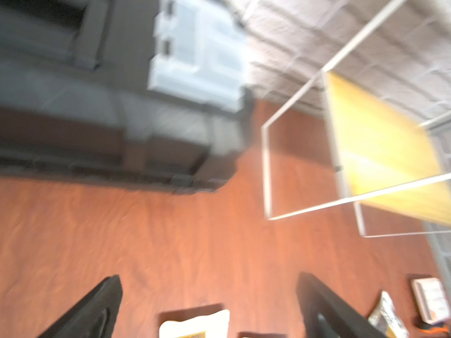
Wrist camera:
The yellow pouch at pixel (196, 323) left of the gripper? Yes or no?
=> Yes.
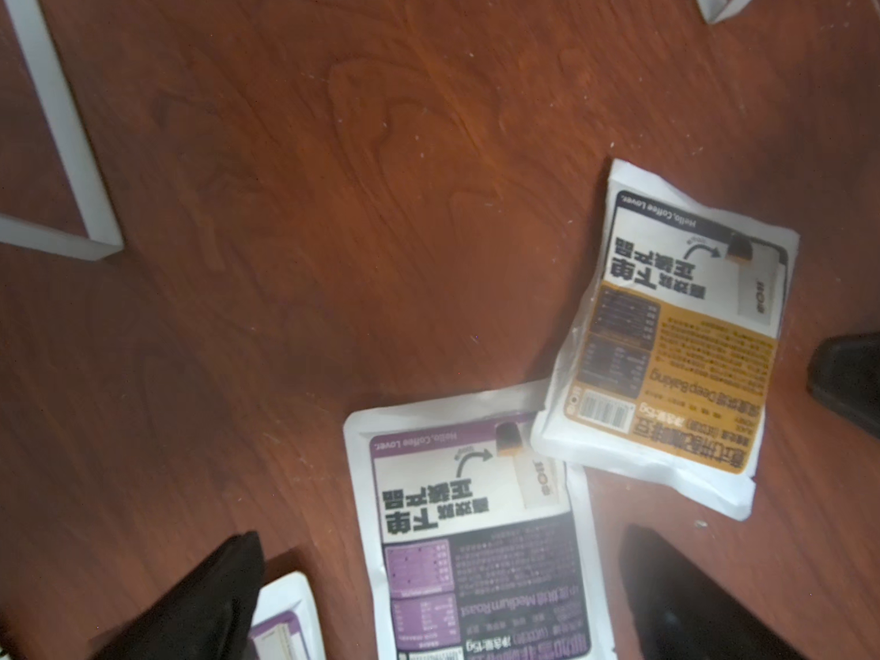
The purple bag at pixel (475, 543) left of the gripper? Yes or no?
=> No.
